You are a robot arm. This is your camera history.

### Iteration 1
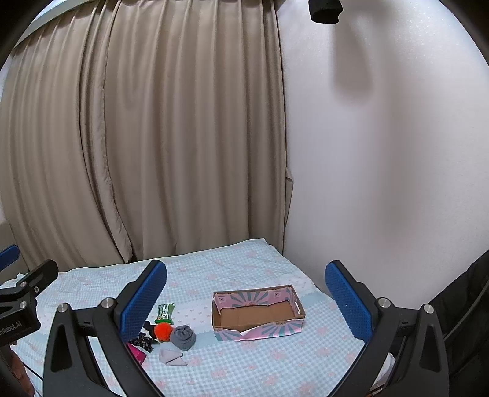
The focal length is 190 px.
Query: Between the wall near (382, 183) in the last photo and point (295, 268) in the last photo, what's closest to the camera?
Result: The wall near (382, 183) in the last photo.

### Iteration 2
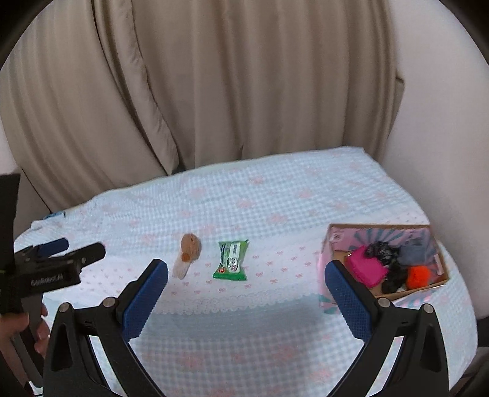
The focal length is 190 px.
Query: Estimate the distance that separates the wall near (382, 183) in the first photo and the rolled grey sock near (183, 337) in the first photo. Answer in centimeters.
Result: 92.6 centimetres.
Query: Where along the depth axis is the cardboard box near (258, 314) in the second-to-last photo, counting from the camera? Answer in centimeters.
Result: 66.8 centimetres.
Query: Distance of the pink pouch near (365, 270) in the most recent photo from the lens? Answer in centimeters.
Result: 33.4 centimetres.
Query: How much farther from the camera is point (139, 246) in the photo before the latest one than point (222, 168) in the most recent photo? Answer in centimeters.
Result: 35.9 centimetres.
